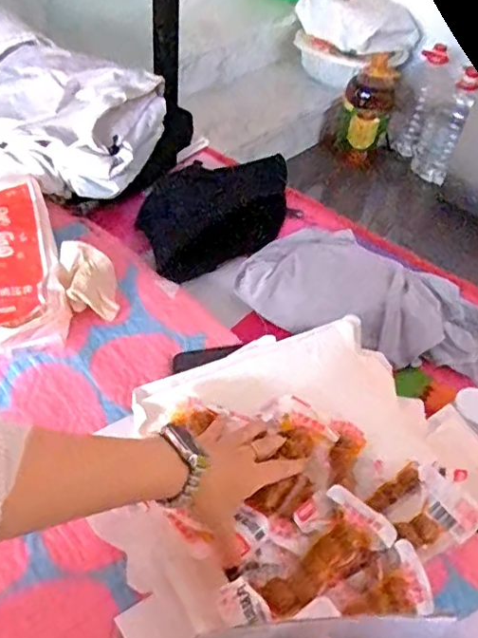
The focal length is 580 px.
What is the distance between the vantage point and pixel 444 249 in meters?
1.884

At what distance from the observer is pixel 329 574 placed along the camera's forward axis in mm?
516

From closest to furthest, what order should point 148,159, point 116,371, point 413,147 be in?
point 116,371 < point 148,159 < point 413,147

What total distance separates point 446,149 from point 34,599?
1579 millimetres

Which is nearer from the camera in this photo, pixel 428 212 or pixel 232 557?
pixel 232 557

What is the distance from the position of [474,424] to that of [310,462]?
228 millimetres

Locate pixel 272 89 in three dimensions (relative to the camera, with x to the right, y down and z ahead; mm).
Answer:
(100, -683, 1712)

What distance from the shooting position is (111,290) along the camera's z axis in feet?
2.446

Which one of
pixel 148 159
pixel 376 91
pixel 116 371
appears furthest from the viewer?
pixel 376 91

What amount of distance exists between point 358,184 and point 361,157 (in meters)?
0.090

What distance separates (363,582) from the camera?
20.58 inches

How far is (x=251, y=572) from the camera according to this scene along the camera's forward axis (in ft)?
1.684

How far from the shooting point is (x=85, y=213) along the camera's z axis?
884mm

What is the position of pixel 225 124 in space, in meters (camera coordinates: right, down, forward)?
(-0.039, -0.553, 1.640)

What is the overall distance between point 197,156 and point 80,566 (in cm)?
72.7

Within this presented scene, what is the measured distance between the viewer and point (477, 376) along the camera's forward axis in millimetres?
747

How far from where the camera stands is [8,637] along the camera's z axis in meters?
0.513

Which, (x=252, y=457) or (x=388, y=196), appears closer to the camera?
(x=252, y=457)

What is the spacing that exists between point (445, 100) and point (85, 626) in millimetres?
1589

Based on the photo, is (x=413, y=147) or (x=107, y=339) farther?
(x=413, y=147)

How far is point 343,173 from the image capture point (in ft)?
6.012

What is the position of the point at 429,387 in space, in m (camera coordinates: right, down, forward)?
(0.243, 0.088, 0.742)

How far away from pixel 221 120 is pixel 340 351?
1.125m
